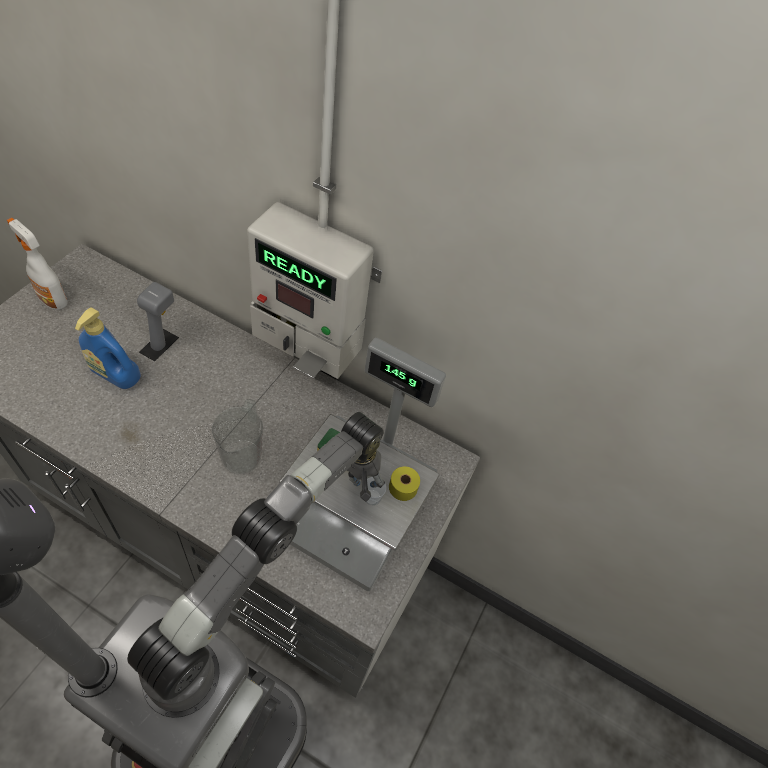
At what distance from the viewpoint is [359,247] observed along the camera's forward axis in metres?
1.423

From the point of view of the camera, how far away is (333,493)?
1.543 metres

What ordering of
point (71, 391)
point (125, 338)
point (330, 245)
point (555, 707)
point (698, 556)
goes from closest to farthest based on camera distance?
point (330, 245) → point (698, 556) → point (71, 391) → point (125, 338) → point (555, 707)

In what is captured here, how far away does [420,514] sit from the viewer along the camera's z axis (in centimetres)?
165.1

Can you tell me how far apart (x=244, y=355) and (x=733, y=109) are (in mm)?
1348

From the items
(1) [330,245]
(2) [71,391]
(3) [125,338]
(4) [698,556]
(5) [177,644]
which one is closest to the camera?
(5) [177,644]

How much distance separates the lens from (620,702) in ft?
7.462

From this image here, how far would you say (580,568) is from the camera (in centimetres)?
194.1

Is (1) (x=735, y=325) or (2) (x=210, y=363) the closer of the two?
(1) (x=735, y=325)

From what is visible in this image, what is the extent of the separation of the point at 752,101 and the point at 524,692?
6.549ft

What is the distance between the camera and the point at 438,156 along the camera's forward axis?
1190 millimetres

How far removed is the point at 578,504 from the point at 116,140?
59.07 inches

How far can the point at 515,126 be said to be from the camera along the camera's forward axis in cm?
107.5

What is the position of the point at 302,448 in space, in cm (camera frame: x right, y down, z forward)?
(-21.5, 17.0, 172.2)

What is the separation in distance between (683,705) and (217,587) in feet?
6.003

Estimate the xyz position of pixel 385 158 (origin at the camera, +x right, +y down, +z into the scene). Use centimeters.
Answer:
(0.3, -43.2, 125.3)

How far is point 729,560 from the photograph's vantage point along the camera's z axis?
1.571 m

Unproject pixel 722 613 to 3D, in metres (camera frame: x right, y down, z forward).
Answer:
(0.899, 0.610, 1.738)

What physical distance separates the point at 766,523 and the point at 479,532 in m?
0.874

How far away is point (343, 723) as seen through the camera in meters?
2.139

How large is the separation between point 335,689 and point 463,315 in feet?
4.710

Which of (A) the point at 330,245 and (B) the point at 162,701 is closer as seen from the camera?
(B) the point at 162,701

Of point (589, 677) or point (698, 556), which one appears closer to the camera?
point (698, 556)
